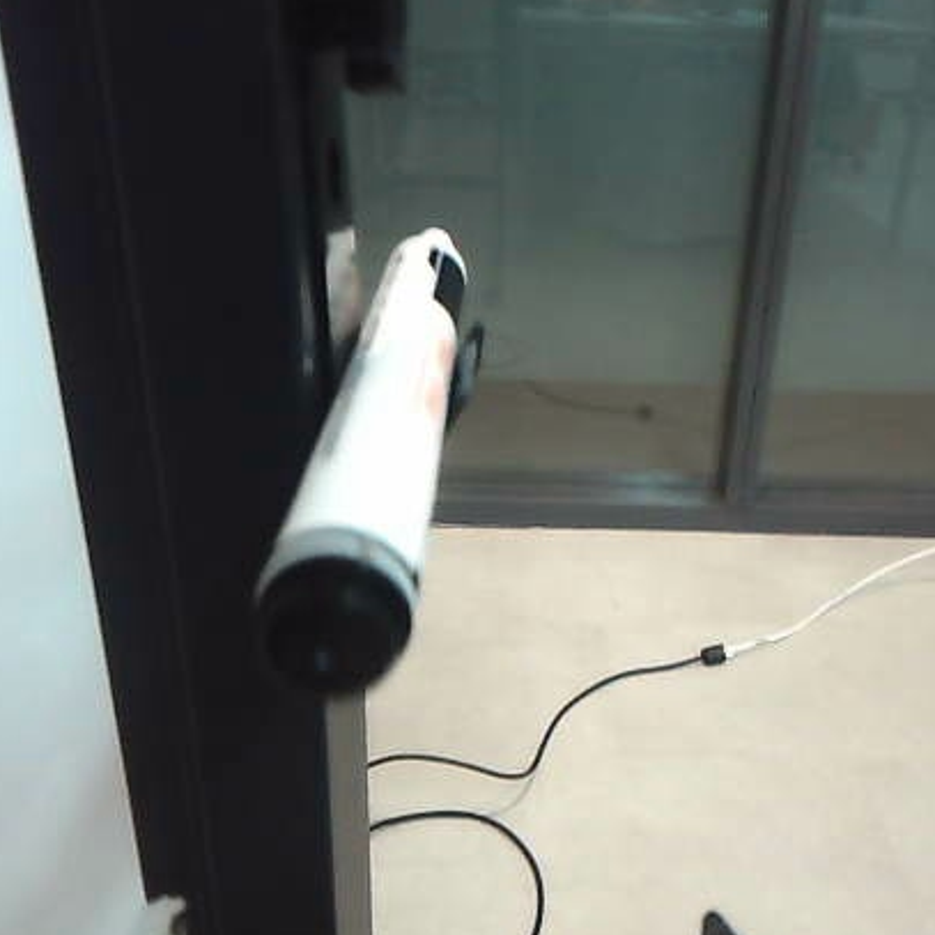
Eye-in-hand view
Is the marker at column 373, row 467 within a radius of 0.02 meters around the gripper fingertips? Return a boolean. False
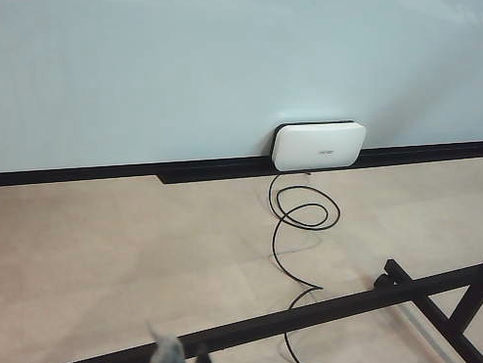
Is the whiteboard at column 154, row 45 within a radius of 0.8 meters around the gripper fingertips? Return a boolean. True
